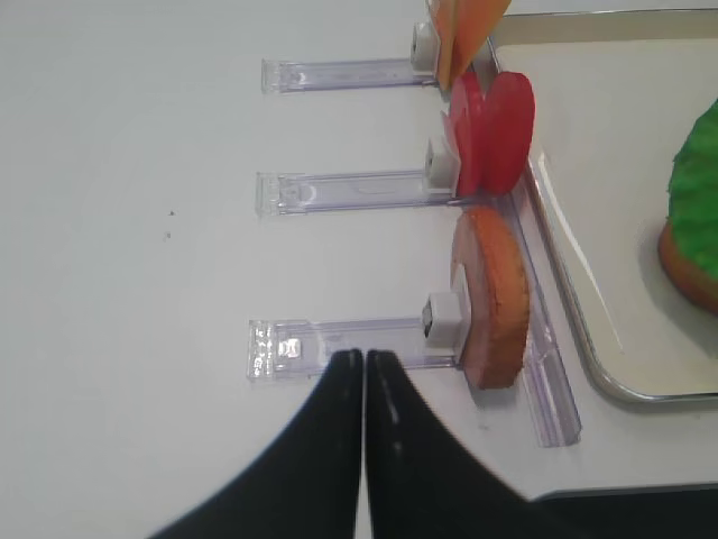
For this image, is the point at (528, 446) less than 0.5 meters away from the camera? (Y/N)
Y.
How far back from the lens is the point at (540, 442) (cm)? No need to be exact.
29
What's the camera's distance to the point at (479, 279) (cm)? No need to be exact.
26
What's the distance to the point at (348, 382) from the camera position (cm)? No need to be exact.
10
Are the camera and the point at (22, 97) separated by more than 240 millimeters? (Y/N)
Y.
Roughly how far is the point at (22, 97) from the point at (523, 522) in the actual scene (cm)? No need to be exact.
50
